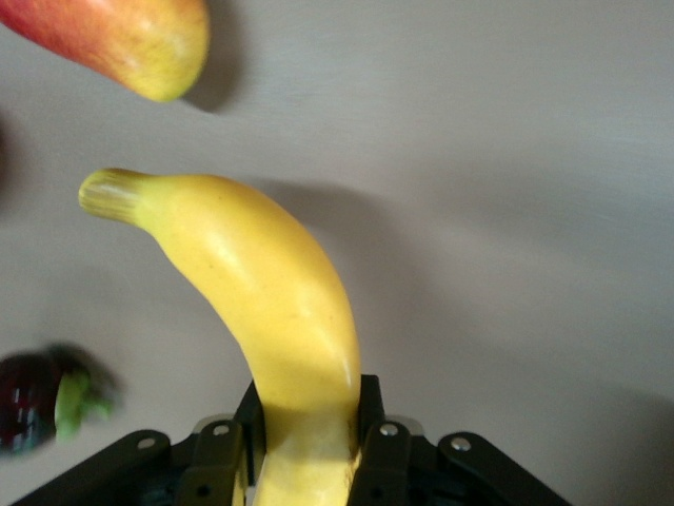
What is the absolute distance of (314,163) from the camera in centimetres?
19.9

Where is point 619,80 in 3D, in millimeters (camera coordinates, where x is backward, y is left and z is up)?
(-166, -115, 72)

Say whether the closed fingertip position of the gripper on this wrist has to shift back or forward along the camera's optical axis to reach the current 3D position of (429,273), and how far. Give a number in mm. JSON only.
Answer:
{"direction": "forward", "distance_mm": 41}

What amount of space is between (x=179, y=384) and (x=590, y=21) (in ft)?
0.929

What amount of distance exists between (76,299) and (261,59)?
18.6 cm

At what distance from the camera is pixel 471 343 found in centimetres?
21.1

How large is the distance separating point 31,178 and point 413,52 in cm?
22.4

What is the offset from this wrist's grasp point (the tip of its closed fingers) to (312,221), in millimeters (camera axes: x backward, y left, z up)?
(-43, 4, 80)

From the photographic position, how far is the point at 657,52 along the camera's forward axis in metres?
0.161

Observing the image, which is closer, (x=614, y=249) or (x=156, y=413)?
(x=614, y=249)

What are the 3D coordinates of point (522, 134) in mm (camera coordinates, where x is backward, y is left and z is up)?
(-179, -80, 54)

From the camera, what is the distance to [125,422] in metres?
0.276

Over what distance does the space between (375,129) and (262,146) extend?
2.21 inches

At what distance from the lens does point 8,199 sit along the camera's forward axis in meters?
0.242

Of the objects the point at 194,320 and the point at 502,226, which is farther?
the point at 194,320

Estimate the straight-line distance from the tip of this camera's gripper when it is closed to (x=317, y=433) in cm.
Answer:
3.5

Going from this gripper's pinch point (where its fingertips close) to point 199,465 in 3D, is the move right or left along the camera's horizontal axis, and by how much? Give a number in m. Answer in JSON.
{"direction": "left", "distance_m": 0.023}

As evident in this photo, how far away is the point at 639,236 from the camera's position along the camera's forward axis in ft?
0.594

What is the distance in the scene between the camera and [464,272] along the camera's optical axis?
0.660ft

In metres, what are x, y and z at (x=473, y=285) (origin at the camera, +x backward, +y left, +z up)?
(-0.202, -0.066, -0.014)

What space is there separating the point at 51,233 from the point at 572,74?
0.287m

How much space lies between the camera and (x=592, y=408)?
0.684ft

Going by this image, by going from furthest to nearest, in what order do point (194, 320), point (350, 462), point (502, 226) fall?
point (194, 320) → point (502, 226) → point (350, 462)

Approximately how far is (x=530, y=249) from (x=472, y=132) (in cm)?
6.1

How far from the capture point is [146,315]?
9.70 inches

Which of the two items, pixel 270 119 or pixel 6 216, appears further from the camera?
pixel 6 216

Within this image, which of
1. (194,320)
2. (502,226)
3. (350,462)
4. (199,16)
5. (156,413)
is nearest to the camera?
(350,462)
